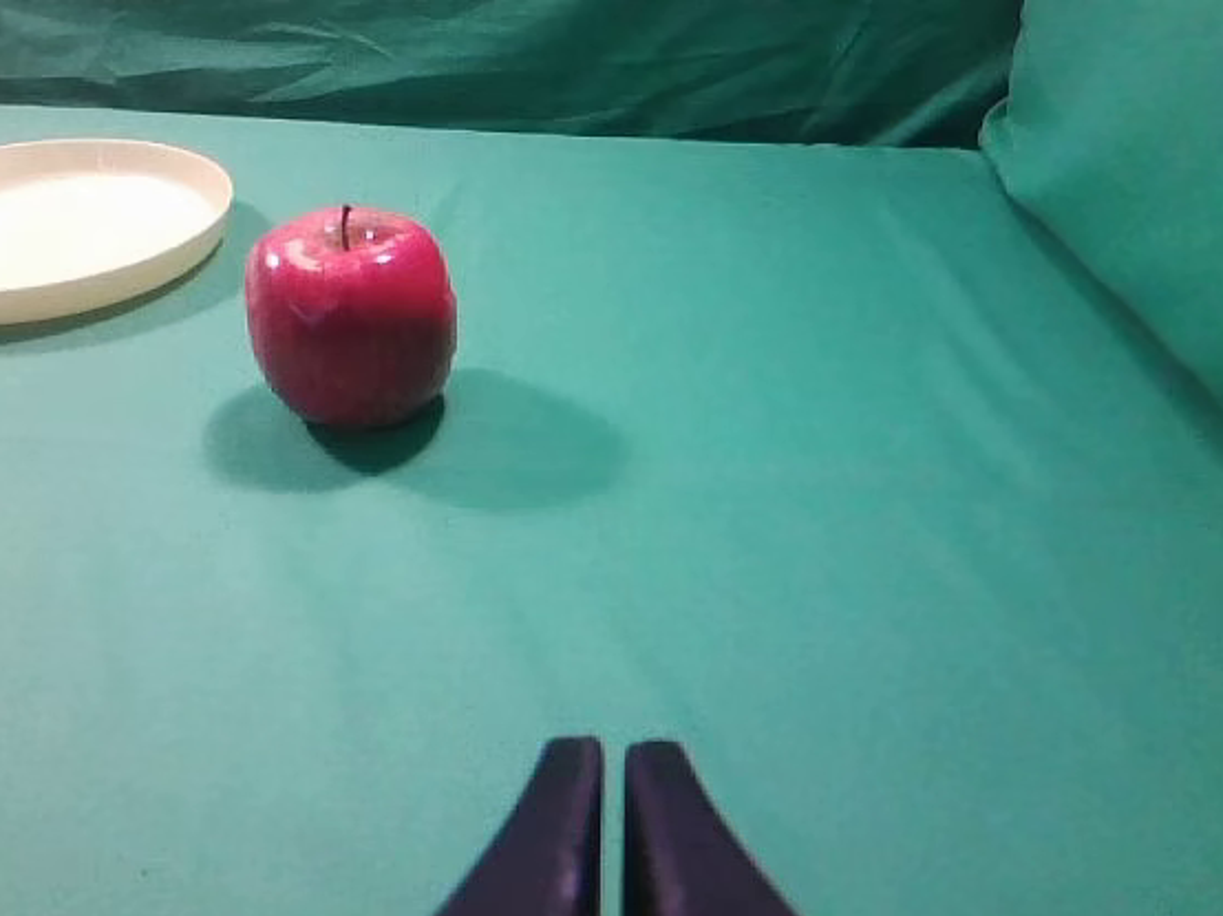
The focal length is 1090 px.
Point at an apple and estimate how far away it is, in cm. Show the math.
Pixel: (349, 314)
Opposite edges: (351, 206), (351, 429)
Size in pixels = 429 - 206 = 223 px
Physical size: about 8.3 cm
Distance = focal length * physical size / size in pixels = 1090 * 8.3 / 223 = 40.6 cm
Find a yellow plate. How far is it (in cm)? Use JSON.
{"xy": [56, 219], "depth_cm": 55.5}
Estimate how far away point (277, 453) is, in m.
0.403
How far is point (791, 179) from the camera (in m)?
0.625
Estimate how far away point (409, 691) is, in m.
0.311
